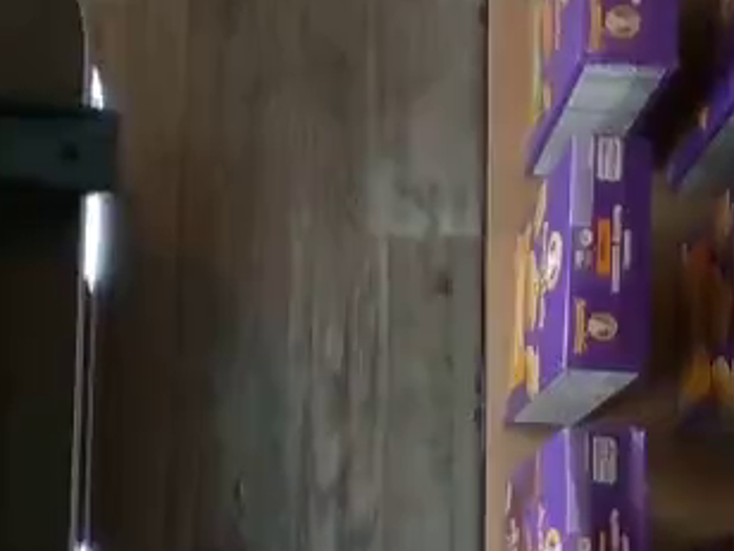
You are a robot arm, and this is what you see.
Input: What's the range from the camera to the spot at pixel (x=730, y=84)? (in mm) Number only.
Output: 871
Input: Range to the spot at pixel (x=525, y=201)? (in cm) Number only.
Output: 100.8
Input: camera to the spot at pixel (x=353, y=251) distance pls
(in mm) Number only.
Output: 1066
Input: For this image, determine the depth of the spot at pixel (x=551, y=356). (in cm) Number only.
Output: 81.3
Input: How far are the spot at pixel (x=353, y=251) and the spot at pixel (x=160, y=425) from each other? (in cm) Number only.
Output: 19.1
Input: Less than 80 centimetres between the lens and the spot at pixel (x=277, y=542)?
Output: No.
